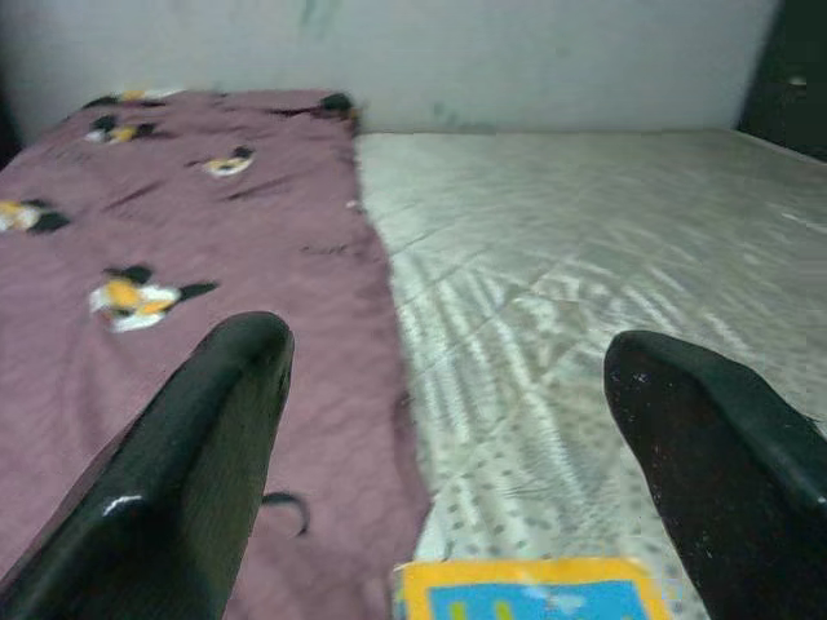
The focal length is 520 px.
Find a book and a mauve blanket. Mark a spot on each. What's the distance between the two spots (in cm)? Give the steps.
Book: at (589, 588), depth ≈ 32.2 cm
Mauve blanket: at (274, 235), depth ≈ 69.5 cm
Offset across the image ≈ 40.2 cm
Depth offset = 69.5 − 32.2 = 37.3 cm
Total distance = √(offset across the image² + depth offset²) = √(40.2² + 37.3²) = 54.8 cm
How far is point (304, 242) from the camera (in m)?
0.681
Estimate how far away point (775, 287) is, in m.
0.684
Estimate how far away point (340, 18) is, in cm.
115.5
